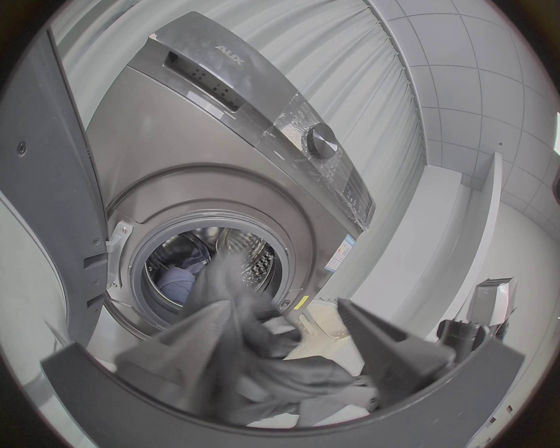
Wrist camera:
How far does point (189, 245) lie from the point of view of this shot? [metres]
0.520
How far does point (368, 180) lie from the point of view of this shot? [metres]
1.246
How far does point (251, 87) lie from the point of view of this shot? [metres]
0.159
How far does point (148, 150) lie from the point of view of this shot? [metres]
0.142
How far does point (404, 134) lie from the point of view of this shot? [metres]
1.252
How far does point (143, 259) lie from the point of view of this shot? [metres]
0.187
